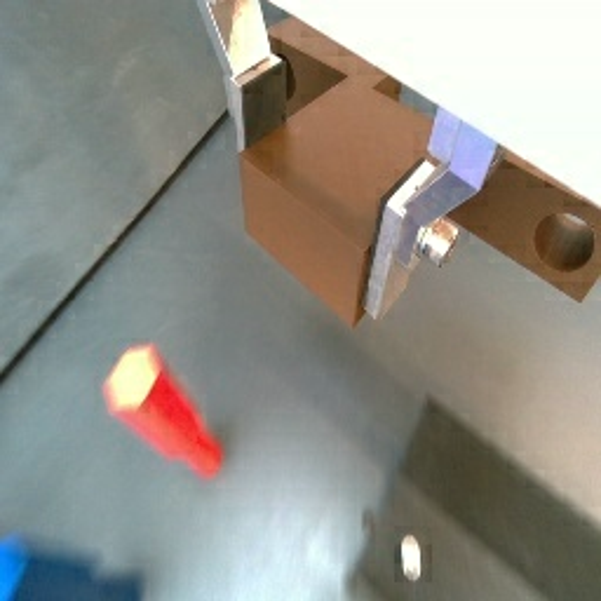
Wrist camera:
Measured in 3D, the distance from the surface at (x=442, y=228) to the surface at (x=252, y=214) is 3.3 inches.
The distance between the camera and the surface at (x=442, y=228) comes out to 4.5 inches.
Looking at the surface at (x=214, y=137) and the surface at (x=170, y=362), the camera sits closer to the surface at (x=170, y=362).
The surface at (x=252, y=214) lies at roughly 6.6 inches from the camera.
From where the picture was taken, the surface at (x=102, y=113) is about 12.5 inches away.
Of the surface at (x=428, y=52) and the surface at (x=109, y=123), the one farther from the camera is the surface at (x=109, y=123).
